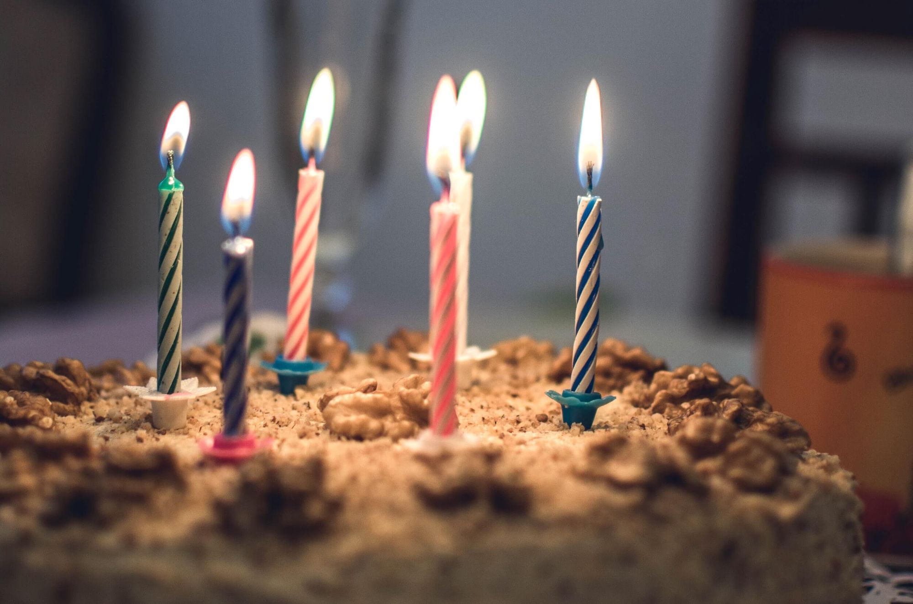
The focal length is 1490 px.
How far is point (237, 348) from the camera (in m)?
0.341
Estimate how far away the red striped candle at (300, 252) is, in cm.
40.0
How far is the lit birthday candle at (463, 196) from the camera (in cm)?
40.4
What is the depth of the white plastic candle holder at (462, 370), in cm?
42.6
